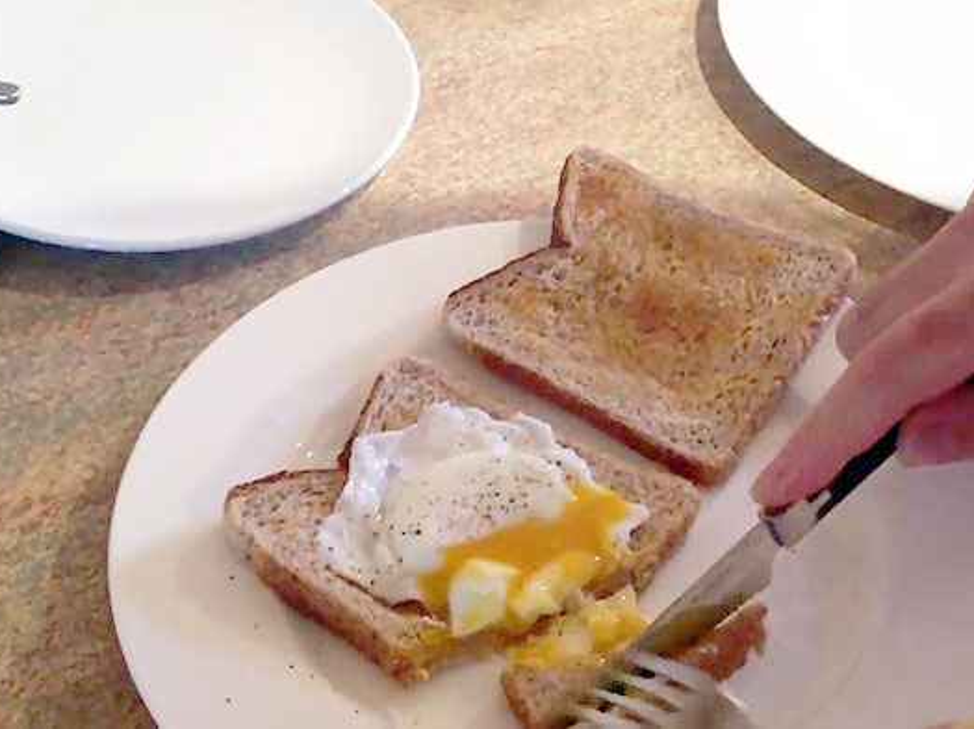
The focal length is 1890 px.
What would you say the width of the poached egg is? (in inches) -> approximately 3.1 in
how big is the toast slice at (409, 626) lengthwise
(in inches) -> approximately 4.6 in
